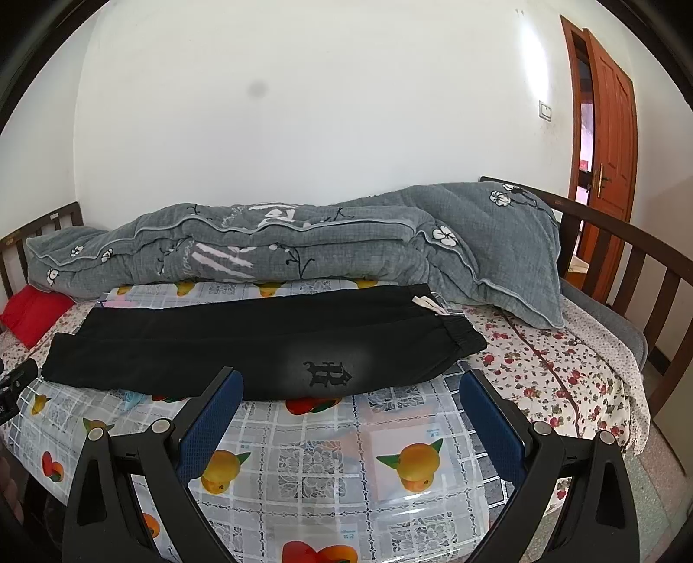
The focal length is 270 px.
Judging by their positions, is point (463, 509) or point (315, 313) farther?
point (315, 313)

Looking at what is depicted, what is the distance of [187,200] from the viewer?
0.840m

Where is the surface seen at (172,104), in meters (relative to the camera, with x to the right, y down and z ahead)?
(-0.690, -0.734, 0.650)

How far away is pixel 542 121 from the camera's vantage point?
0.820 meters

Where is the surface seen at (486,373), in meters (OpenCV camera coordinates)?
(0.233, 0.135, 0.409)

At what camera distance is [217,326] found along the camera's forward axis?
0.513 meters

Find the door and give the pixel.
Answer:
[613,130]

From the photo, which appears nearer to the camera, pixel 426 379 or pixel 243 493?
pixel 243 493

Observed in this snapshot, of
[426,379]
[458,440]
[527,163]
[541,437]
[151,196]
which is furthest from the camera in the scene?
[527,163]

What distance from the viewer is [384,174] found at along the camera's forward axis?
2.926ft

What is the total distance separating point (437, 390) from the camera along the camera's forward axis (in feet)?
1.239

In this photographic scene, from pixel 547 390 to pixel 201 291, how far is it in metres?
0.802

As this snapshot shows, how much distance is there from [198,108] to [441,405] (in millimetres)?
1152

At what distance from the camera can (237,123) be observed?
2.440 ft

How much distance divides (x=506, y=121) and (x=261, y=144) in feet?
3.314

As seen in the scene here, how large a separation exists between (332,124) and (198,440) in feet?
3.186

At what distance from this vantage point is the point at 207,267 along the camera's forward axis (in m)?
0.608

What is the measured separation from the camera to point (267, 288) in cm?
65.2
